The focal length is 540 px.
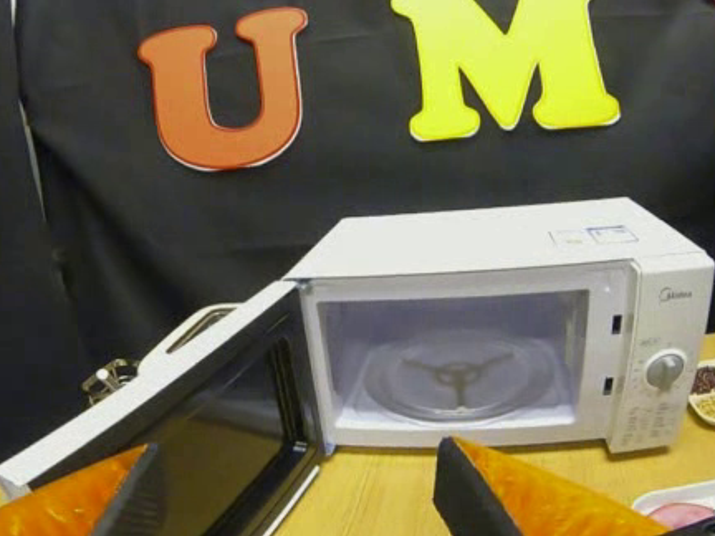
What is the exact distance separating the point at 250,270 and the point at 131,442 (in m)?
0.590

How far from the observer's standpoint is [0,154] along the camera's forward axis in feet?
2.489

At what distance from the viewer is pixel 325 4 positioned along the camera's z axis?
72.0 cm

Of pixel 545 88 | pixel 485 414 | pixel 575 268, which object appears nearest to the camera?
pixel 575 268

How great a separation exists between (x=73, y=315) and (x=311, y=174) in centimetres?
54.8

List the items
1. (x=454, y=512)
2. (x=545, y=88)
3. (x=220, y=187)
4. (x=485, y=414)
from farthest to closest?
(x=220, y=187), (x=545, y=88), (x=485, y=414), (x=454, y=512)

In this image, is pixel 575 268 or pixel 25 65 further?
pixel 25 65

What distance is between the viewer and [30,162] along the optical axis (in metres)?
0.808

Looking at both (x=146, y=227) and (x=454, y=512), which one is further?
(x=146, y=227)

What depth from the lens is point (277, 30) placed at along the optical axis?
736mm

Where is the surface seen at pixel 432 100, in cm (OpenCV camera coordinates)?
(11.6, -28.0, 74.4)

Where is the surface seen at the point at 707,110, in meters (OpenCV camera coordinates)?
(0.548, -0.259, 0.654)

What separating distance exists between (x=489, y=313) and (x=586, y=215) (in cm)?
17.8

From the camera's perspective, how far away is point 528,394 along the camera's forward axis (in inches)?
20.93

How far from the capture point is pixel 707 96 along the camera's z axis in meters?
0.648

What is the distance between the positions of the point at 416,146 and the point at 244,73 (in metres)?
0.298

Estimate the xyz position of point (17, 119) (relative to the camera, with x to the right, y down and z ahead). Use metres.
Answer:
(-0.610, -0.295, 0.775)

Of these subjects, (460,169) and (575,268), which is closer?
(575,268)

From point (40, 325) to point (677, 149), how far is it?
113.1cm

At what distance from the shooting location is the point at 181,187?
818 millimetres

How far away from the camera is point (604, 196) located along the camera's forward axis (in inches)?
28.94

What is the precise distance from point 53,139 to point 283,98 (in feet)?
1.431

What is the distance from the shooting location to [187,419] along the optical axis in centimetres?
31.8
